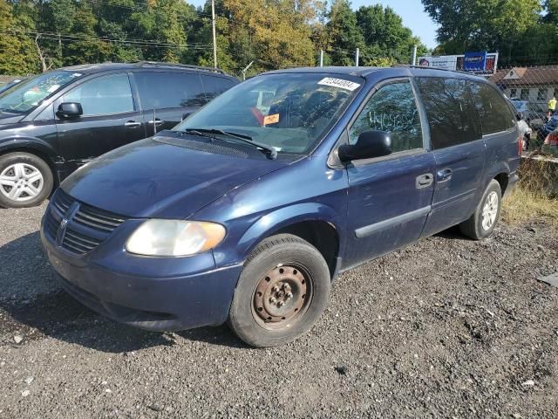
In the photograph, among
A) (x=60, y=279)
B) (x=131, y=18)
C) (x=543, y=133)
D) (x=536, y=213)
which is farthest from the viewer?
(x=131, y=18)

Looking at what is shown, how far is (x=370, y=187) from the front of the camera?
3.25 m

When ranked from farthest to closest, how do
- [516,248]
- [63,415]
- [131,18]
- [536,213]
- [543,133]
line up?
[131,18]
[543,133]
[536,213]
[516,248]
[63,415]

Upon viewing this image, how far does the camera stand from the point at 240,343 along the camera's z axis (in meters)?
2.97

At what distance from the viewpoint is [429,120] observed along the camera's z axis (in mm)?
3861

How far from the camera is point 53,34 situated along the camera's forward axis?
6731 cm

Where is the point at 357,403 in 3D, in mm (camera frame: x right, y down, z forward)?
(430, 1057, 2496)

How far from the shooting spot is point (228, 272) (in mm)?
2561

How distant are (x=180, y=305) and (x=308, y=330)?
100 centimetres

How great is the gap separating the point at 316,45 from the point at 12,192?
74734 mm

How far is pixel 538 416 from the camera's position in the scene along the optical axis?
8.12 feet

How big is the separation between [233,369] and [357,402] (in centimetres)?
74

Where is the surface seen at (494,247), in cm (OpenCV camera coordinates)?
(234, 41, 498)

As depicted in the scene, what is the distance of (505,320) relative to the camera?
3.47m

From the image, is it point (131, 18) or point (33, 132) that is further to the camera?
point (131, 18)

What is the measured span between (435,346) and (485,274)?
1.50 metres

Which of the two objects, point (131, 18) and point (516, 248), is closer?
point (516, 248)

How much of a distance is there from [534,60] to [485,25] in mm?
10063

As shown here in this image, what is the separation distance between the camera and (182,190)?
266 centimetres

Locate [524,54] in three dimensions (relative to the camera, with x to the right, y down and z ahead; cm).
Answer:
(3889, -2452, 7262)

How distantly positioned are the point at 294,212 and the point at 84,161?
165 inches

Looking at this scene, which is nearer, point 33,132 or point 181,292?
point 181,292

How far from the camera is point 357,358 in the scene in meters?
2.90
